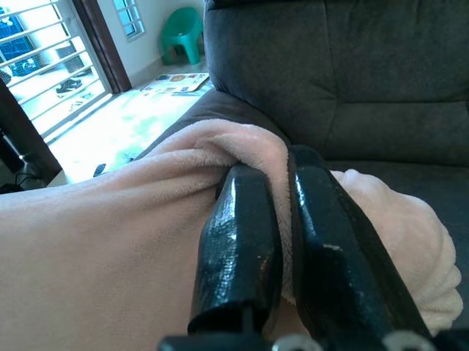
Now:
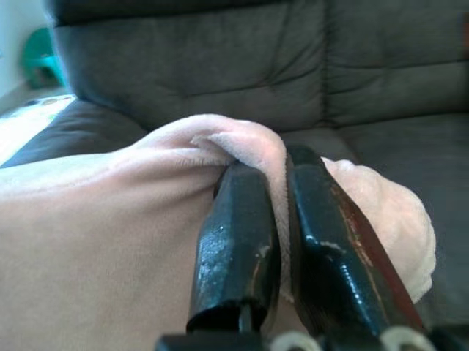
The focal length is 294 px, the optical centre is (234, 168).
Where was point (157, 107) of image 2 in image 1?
[306, 111]
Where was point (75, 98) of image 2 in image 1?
[211, 86]
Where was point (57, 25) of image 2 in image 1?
[212, 8]
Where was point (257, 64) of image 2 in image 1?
[459, 70]
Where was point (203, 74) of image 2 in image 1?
[374, 78]
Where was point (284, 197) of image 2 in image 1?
moved
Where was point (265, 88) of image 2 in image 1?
[461, 105]
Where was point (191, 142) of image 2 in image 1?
moved
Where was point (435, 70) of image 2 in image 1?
out of view
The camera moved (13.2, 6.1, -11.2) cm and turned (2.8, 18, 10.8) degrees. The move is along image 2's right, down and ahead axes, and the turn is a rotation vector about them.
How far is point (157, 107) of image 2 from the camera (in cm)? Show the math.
In image 1: (306, 111)
Lens distortion: small
Without the rotation = (306, 111) rotated by (-2.8, -18, -10.8) degrees = (202, 123)
Shift in x = 202 - 157 = 45 px
Pixels from centre = 202 - 234 = -32 px
Depth = (focal length * move right - pixels from centre * move ahead) / shift = (294 * 13.2 - (-32) * (-11.2)) / 45 = (3880.8 - 358.4) / 45 = 3522.4 / 45 = 78.3 cm
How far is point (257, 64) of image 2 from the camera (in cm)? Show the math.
In image 1: (459, 70)
Lens distortion: small
Without the rotation = (459, 70) rotated by (-2.8, -18, -10.8) degrees = (320, 73)
Shift in x = 320 - 257 = 63 px
Pixels from centre = 320 - 234 = 86 px
Depth = (focal length * move right - pixels from centre * move ahead) / shift = (294 * 13.2 - 86 * (-11.2)) / 63 = (3880.8 - (-963.2)) / 63 = 4844 / 63 = 76.9 cm
